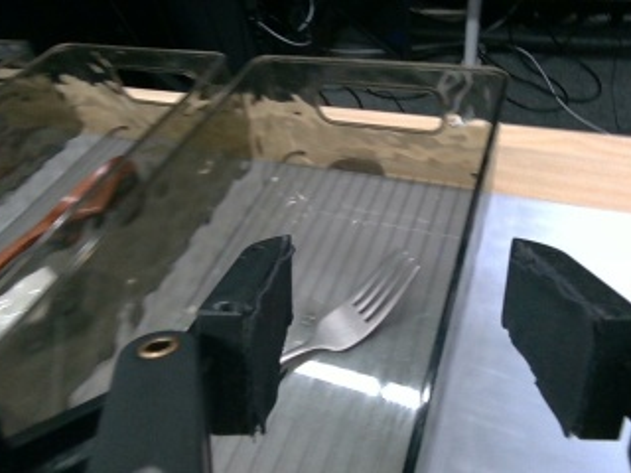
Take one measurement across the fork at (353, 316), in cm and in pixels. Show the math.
True span: about 2.2 cm
Endpoints: (342, 304), (370, 334)
Apparent span = sqrt((370 - 342)^2 + (334 - 304)^2) = 41 px
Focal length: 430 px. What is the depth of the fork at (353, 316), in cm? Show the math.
Depth = focal length * true span / apparent span = 430 * 2.2 / 41 = 23.1 cm
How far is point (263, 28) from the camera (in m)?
1.359
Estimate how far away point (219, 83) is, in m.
0.272
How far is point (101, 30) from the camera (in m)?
1.279
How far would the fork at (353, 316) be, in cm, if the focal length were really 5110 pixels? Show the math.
Depth = focal length * true span / apparent span = 5110 * 2.2 / 41 = 274.2 cm
